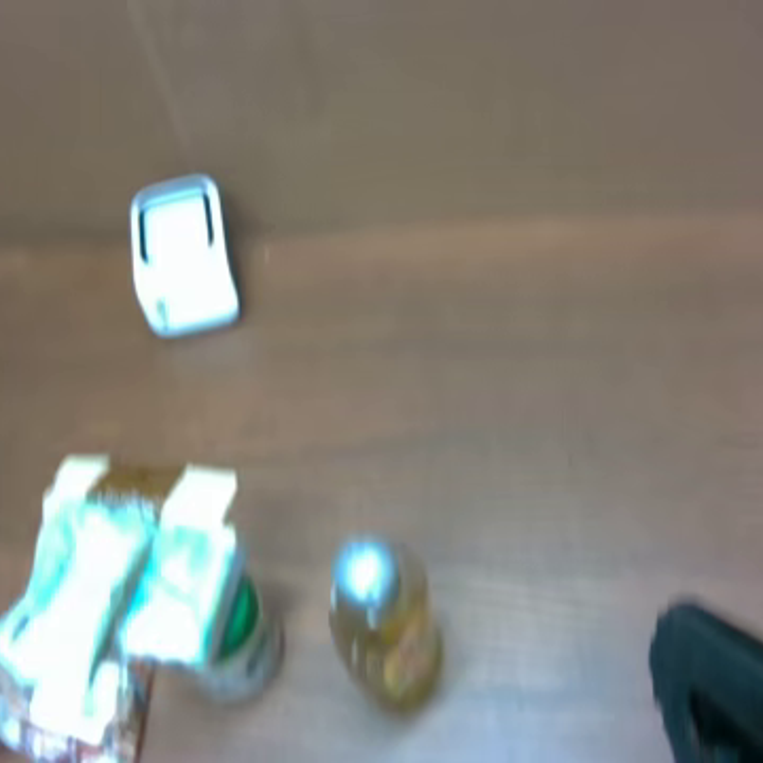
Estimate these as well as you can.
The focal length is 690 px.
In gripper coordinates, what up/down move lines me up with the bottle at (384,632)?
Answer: Down: 7.2 inches.
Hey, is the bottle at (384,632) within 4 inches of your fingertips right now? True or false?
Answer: False.
